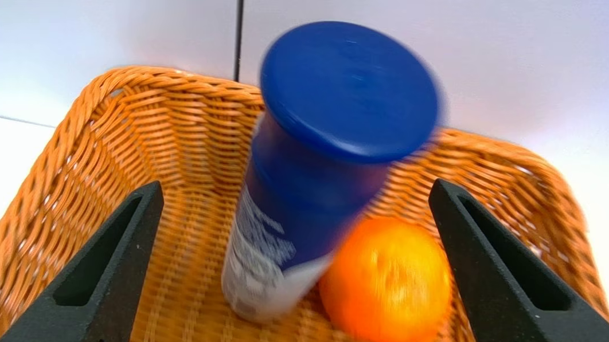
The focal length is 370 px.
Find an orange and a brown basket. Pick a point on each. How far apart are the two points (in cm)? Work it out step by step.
Orange: at (386, 279), depth ≈ 18.8 cm
Brown basket: at (159, 122), depth ≈ 24.8 cm
Offset in the image plane ≈ 16.2 cm
Depth offset = 24.8 - 18.8 = 6.0 cm
Total distance = √(offset in the image plane² + depth offset²) = √(16.2² + 6.0²) = 17.3 cm
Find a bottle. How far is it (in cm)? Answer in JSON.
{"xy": [347, 86], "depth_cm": 9.5}
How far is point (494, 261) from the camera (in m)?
0.084
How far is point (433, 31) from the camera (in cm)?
18.8
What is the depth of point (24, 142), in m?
0.303
